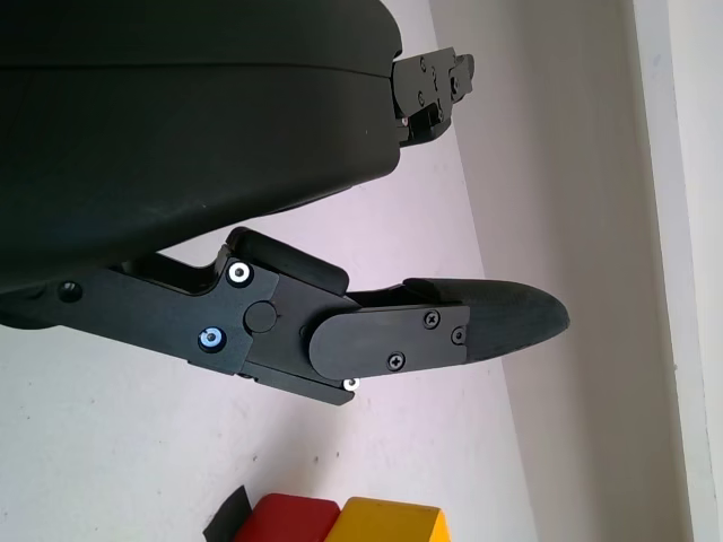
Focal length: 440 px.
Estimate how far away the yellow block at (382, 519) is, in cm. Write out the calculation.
Real size ~ 4.7 cm
Edges: (338, 519), (444, 519)
Apparent size = 444 - 338 = 106 px
Depth = focal length * real size / apparent size = 440 * 4.7 / 106 = 19.5 cm
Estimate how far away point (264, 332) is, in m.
0.083
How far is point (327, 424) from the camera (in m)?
0.278
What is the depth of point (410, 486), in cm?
36.4
